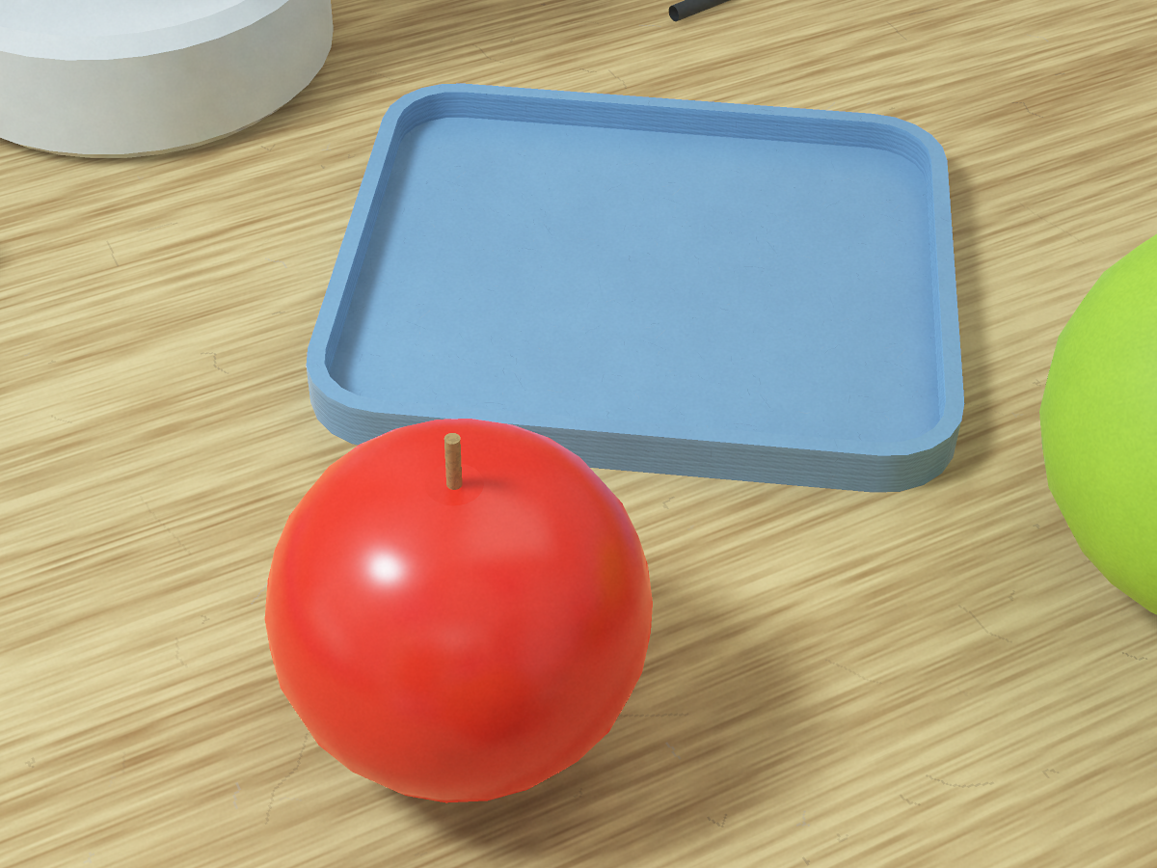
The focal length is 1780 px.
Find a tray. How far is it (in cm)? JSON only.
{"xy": [652, 285], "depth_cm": 40.8}
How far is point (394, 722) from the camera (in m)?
0.276
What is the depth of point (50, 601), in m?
0.342
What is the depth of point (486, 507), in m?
0.279
